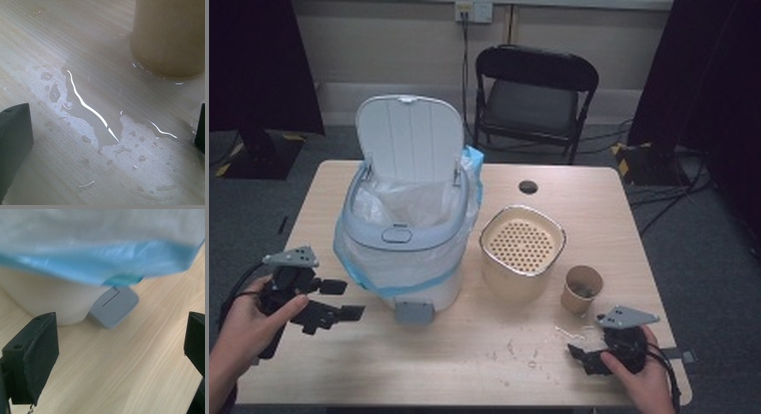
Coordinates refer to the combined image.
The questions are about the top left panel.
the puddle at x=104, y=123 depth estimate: 10.5 cm
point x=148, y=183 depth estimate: 9.1 cm
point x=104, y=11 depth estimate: 14.9 cm
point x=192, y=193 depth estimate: 8.9 cm
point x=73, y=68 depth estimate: 12.2 cm
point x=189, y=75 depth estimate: 11.8 cm
